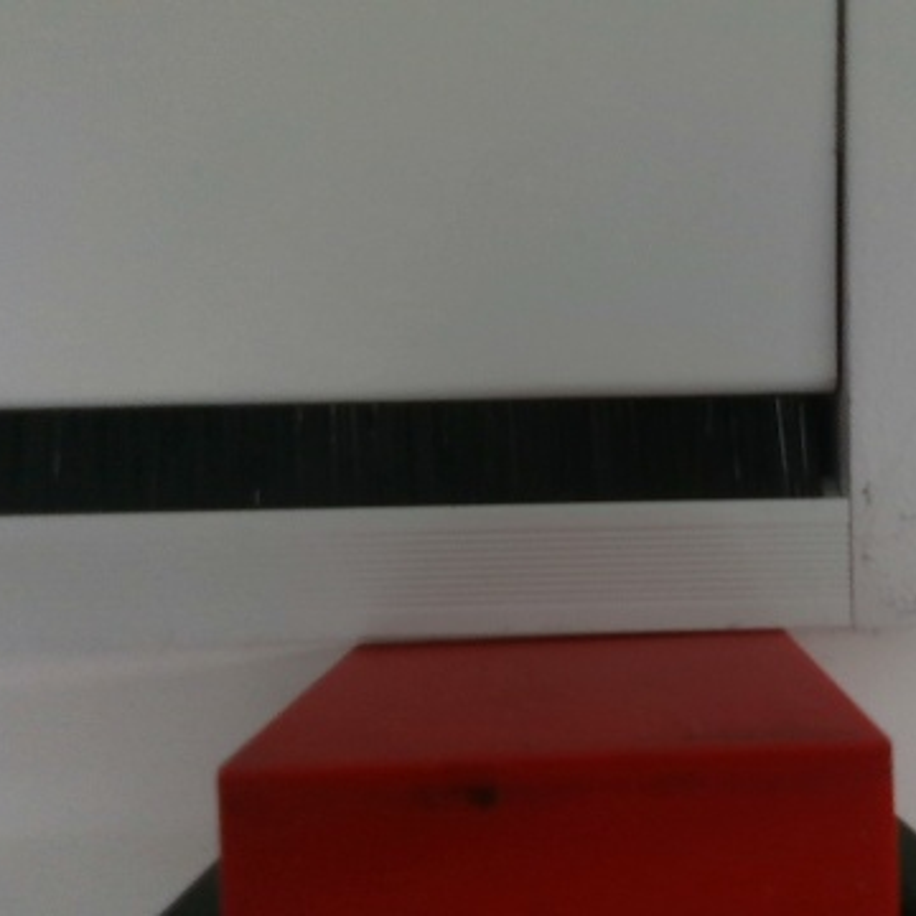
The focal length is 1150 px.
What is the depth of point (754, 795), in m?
0.10
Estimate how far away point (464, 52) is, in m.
0.15
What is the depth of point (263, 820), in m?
0.10
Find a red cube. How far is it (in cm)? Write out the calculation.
Position in the image: (563, 774)
Edges: (220, 773), (891, 773)
Span in the image = 891 - 220 = 671 px
True span ≈ 5.9 cm
Distance from the camera = focal length × true span / span in the image = 1150 × 5.9 / 671 = 10.1 cm
